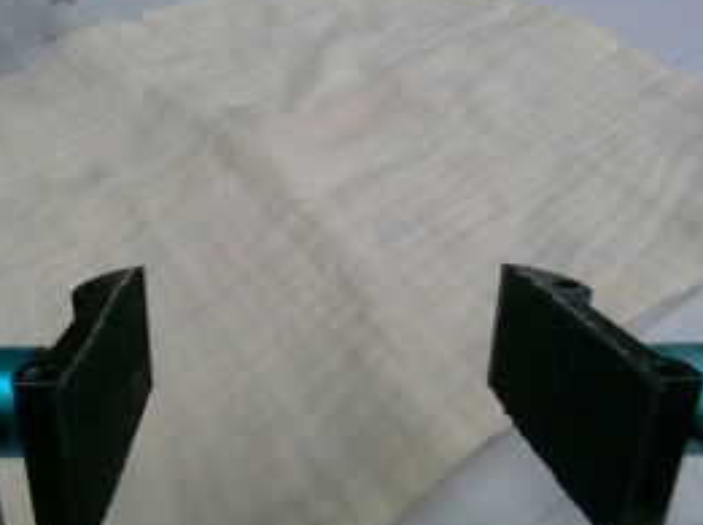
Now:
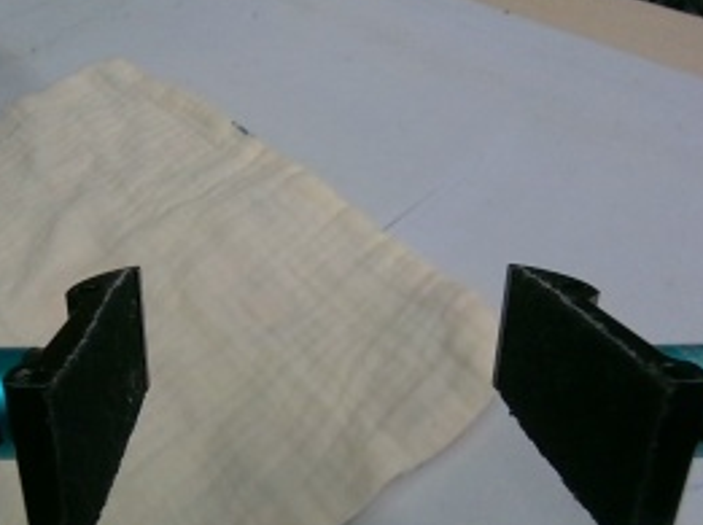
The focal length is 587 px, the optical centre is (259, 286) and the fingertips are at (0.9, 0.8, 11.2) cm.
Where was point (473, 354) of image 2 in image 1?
out of view
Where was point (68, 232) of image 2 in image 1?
[333, 62]
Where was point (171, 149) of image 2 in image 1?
[417, 6]
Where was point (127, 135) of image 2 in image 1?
out of view
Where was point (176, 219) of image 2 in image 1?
[446, 51]
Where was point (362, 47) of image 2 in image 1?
out of view
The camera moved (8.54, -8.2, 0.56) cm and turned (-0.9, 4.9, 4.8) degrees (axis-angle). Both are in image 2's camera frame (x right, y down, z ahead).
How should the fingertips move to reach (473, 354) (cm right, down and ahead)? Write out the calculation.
Match in image 1: out of view, so can't triangulate
Depth ≈ 19.6 cm
Right of the camera = (x - centre x) * depth / focal length = (473 - 259) * 19.6 / 587 = 7.1 cm
Down from the camera = (y - centre y) * depth / focal length = (354 - 286) * 19.6 / 587 = 2.3 cm
Offset = (right, down, depth) - fingertips = (7.1, 2.3, 19.6) - (0.9, 0.8, 11.2) = (6.2, 1.5, 8.4) cm
Between the fingers? no
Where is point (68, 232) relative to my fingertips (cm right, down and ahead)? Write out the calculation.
Match in image 1: (333, 62)
Lens distortion: small
Without the rotation = (333, 62) rotated by (0.9, -4.9, -4.8) degrees = (263, 49)
Disparity in x = 263 - 68 = 195 px
Pixels from centre = 263 - 259 = 4 px
Depth = (focal length * move right - pixels from centre * move ahead) / disparity = (587 * 8.54 - 4 * 0.56) / 195 = (5012.98 - 2.24) / 195 = 5010.74 / 195 = 25.7 cm
Right of the camera = (x - centre x) * depth / focal length = (68 - 259) * 25.7 / 587 = -8.4 cm
Down from the camera = (y - centre y) * depth / focal length = (232 - 286) * 25.7 / 587 = -2.4 cm
Offset = (right, down, depth) - fingertips = (-8.4, -2.4, 25.7) - (0.9, 0.8, 11.2) = (-9.3, -3.2, 14.5) cm
Between the fingers? no
